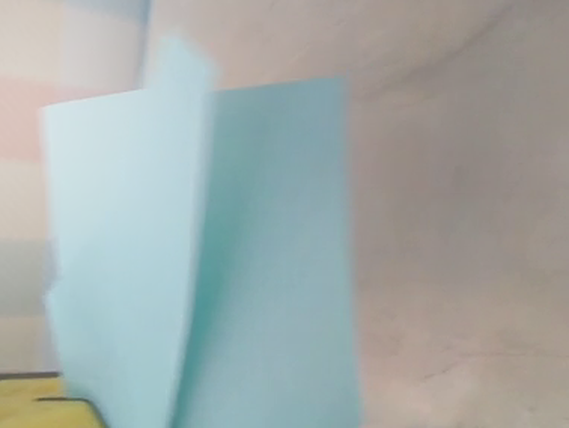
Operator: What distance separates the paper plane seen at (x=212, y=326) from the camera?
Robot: 0.159 m.
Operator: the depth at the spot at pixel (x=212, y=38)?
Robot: 0.510 m.
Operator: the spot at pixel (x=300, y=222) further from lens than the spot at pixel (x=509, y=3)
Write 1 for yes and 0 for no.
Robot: 0
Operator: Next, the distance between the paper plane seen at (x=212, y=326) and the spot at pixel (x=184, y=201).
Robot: 0.036 m.
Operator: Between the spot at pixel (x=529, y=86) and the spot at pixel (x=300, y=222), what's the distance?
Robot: 0.149 m.
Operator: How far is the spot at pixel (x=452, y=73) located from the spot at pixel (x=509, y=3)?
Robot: 0.040 m.
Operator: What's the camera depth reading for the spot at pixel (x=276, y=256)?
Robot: 0.156 m.
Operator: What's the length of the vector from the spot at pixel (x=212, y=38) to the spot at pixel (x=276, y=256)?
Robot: 0.393 m.
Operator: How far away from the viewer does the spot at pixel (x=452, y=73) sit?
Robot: 0.286 m.
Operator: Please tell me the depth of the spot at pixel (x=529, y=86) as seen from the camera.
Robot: 0.250 m.
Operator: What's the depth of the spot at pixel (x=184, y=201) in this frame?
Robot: 0.146 m.
